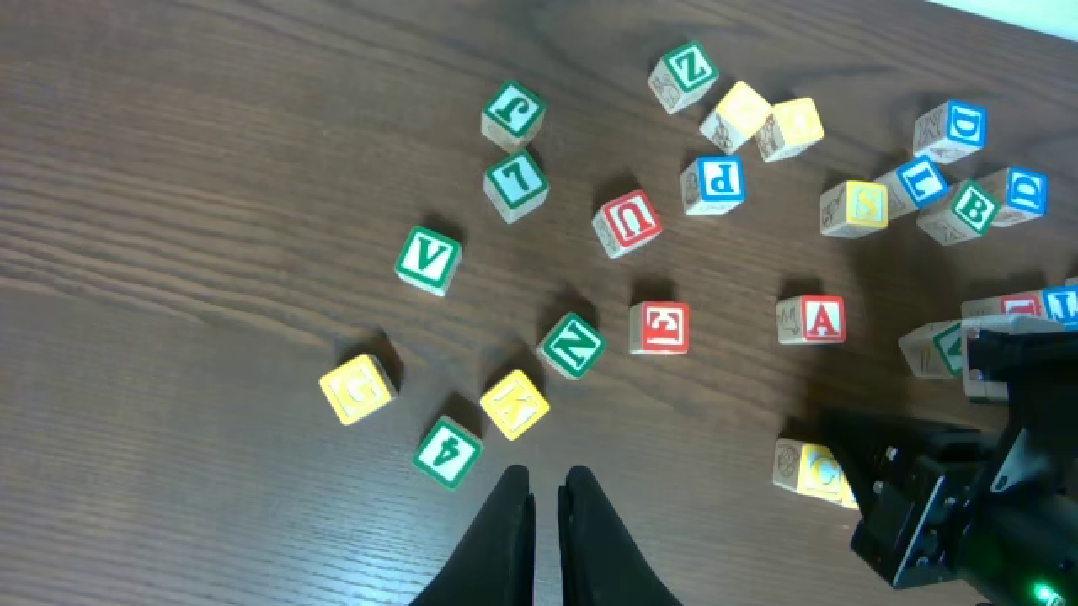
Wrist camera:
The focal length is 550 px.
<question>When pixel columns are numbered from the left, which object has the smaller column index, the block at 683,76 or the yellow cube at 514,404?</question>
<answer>the yellow cube</answer>
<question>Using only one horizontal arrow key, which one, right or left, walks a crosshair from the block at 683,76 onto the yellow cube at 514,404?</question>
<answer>left</answer>
